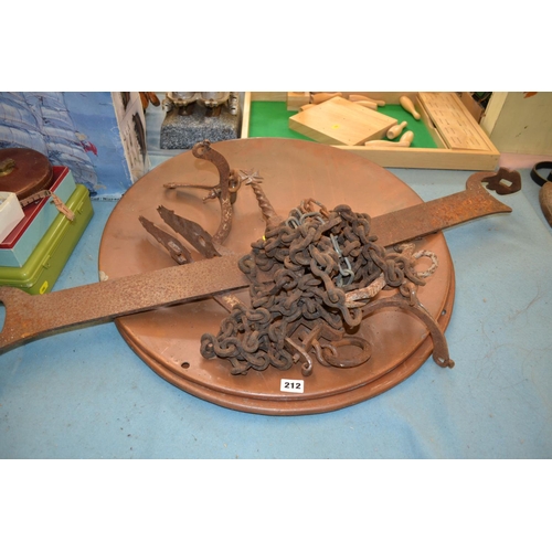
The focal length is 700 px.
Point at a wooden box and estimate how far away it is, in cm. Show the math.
Location: (437, 123)
Edge pixels: (245, 101), (497, 149)
Size in the image = sqrt((497 - 245)^2 + (149 - 101)^2) = 257 px
Actual size ≈ 46.5 cm
Depth = focal length * actual size / size in the image = 700 * 46.5 / 257 = 126.7 cm
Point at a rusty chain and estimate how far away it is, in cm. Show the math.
Location: (311, 292)
Edge pixels: (208, 358), (411, 245)
Size in the image = sqrt((411 - 208)^2 + (358 - 245)^2) = 232 px
Actual size ≈ 29.9 cm
Depth = focal length * actual size / size in the image = 700 * 29.9 / 232 = 90.2 cm
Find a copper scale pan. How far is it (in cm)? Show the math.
Location: (202, 317)
Edge pixels: (106, 227), (444, 327)
Size in the image = sqrt((444 - 106)^2 + (327 - 227)^2) = 352 px
Actual size ≈ 51.2 cm
Depth = focal length * actual size / size in the image = 700 * 51.2 / 352 = 101.8 cm
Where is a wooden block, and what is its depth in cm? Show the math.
Location: (341, 123)
Edge pixels: (289, 120), (395, 124)
Size in the image = sqrt((395 - 289)^2 + (124 - 120)^2) = 106 px
Actual size ≈ 20.0 cm
Depth = focal length * actual size / size in the image = 700 * 20.0 / 106 = 132.1 cm
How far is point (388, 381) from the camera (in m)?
0.928
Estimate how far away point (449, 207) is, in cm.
108.2
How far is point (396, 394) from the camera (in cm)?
93.8
